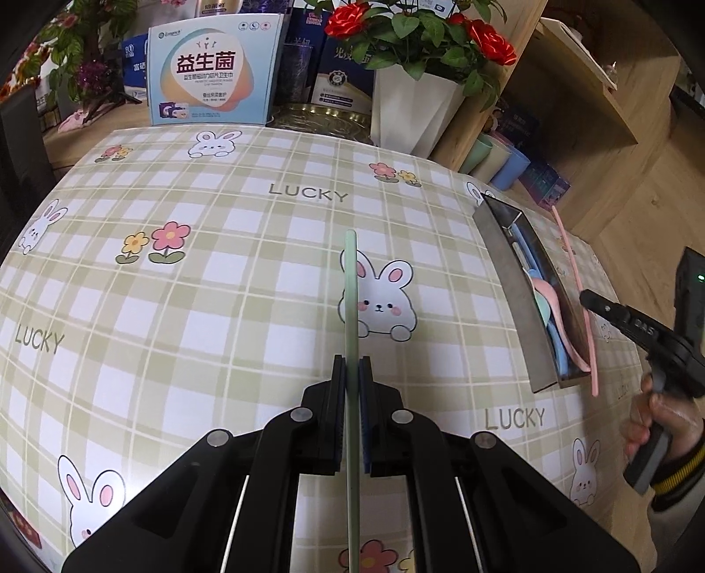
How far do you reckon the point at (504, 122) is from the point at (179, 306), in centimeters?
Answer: ~84.2 centimeters.
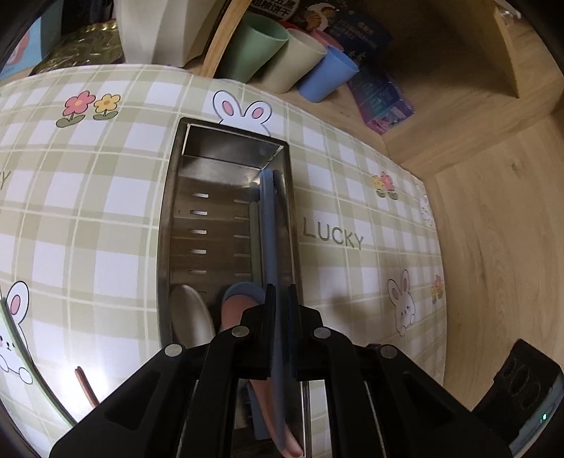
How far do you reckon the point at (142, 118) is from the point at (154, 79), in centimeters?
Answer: ~6.4 centimeters.
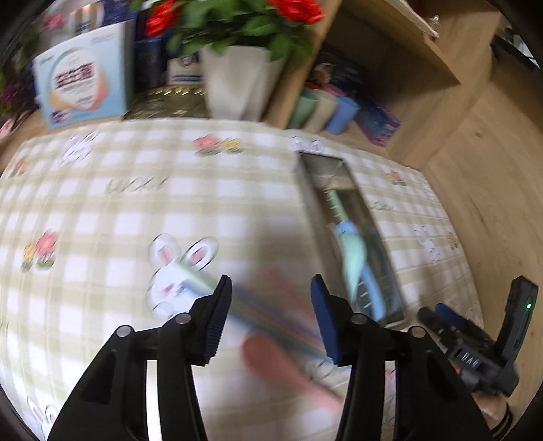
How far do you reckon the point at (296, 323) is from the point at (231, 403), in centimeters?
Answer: ~11.3 centimeters.
